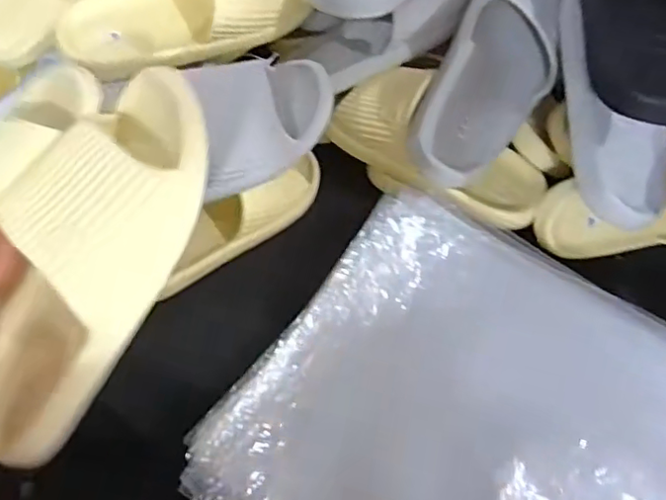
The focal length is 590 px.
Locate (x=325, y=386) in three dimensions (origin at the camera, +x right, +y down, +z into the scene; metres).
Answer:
(-0.006, 0.111, 0.475)

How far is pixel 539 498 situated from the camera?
432 mm

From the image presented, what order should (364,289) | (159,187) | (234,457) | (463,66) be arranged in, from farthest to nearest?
(463,66) > (364,289) > (234,457) > (159,187)

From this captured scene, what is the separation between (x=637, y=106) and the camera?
1.469ft

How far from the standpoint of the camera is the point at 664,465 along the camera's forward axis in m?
0.430

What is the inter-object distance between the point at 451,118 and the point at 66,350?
1.277 feet

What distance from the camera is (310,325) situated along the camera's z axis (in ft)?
1.613

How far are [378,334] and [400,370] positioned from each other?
0.034 m

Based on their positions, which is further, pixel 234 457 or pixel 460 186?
pixel 460 186

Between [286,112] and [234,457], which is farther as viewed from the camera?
[286,112]

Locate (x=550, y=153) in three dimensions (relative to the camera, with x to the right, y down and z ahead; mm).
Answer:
(216, -95, 589)

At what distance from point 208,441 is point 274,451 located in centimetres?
5.0

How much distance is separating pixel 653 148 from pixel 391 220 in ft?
0.770

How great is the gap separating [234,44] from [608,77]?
0.331 m

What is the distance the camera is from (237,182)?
20.71 inches

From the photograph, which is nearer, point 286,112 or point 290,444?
point 290,444

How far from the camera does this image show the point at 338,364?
1.585ft

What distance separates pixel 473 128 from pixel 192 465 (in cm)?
38.3

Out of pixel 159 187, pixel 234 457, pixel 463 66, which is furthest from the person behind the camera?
pixel 463 66

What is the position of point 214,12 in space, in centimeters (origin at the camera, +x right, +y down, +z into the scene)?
(-10.9, -21.9, 53.7)

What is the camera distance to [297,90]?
1.787 feet

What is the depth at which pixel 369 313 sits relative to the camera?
498 millimetres

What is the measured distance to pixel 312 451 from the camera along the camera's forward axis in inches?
17.86
